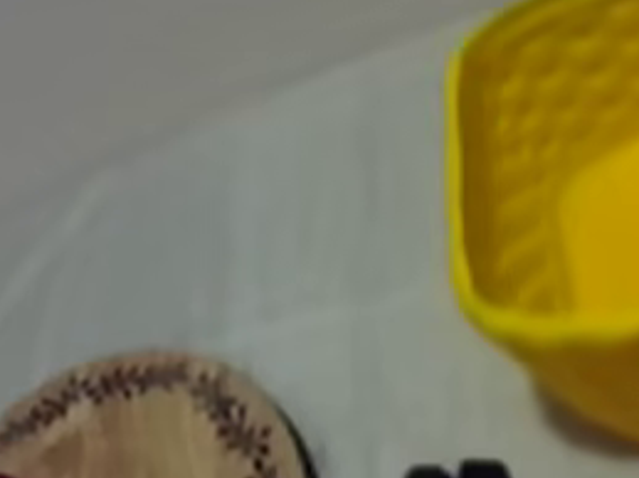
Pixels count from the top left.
pixel (45, 427) depth estimate: 553 mm.
camera proximity the board at (191, 466) vs pixel (198, 284): The board at (191, 466).
depth at pixel (581, 203): 472 mm.
pixel (511, 432) range from camera: 408 mm.
pixel (479, 176) camera distance: 406 mm.
pixel (206, 437) distance to camera: 481 mm.
